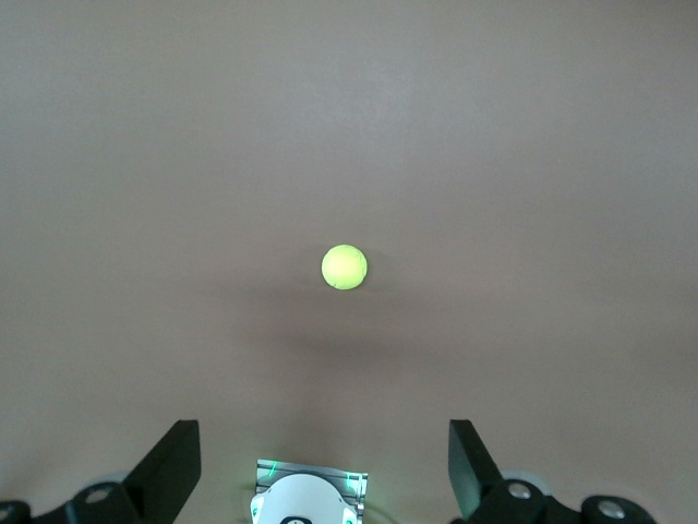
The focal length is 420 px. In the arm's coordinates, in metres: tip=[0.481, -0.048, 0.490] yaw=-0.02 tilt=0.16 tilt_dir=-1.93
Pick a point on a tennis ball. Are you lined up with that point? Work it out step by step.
Tennis ball: at (345, 266)
Going straight down, the gripper lands at: (363, 230)
Error right in the image ≈ -0.024 m
Error up in the image ≈ -0.044 m
Image right, in the arm's axes = (cos(yaw), sin(yaw)) = (cos(-0.02), sin(-0.02)) = (1.000, -0.020)
Image up, in the arm's axes = (-sin(yaw), cos(yaw)) = (0.020, 1.000)
Move = error right · image right + error up · image up = -0.024 · (1.000, -0.020) + (-0.044) · (0.020, 1.000) = (-0.025, -0.044) m
New position = tip + move = (0.481, -0.048) + (-0.025, -0.044) = (0.456, -0.092) m
Length of the move = √((-0.025)² + (-0.044)²) = 0.051 m
Lined up (within 0.02 m)? 0.051 ≥ 0.02, so no
